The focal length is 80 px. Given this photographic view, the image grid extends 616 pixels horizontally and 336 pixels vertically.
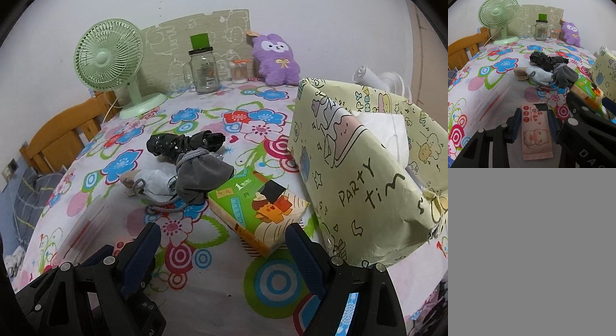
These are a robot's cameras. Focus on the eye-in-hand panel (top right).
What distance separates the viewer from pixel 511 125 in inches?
2.90

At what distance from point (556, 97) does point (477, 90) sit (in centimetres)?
18.0

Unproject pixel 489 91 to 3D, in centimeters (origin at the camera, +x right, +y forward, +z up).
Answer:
(-9.3, 15.5, -1.6)

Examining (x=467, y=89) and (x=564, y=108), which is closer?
(x=564, y=108)

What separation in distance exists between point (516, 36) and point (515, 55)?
379 mm

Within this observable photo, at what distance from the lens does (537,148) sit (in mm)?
75

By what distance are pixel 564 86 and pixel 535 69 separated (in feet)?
0.246

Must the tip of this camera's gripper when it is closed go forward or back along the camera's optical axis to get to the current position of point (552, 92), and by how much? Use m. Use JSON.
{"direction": "forward", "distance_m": 0.028}

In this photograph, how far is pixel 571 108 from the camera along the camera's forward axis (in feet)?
0.252

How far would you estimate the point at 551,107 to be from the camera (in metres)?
0.133

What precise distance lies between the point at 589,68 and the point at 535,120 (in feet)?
0.912

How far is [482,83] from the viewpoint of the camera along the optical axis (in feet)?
0.570

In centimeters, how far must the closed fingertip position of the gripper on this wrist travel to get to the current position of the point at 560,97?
5.9

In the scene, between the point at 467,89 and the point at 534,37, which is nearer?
the point at 467,89

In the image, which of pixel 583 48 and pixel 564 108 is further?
pixel 583 48

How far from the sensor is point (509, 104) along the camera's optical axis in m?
0.135

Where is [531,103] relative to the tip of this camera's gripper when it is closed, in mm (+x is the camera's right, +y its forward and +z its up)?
(-4, 5, 12)

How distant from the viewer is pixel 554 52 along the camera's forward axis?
301 mm

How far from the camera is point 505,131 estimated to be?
65 mm

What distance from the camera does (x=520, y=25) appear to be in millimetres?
475

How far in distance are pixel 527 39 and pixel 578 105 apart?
19.58 inches

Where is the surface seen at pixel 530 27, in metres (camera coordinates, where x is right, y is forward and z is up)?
(-0.016, 0.497, 0.431)

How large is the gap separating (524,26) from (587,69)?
52.3cm

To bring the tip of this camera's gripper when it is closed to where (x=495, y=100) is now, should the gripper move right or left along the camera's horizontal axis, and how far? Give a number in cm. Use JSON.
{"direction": "left", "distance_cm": 6.0}

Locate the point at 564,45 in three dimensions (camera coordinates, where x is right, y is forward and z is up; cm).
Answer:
(19.7, 42.1, 24.3)

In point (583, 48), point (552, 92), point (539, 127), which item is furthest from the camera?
point (583, 48)

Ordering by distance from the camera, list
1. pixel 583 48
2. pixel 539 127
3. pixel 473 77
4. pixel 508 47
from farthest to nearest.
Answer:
pixel 583 48 > pixel 508 47 > pixel 473 77 > pixel 539 127
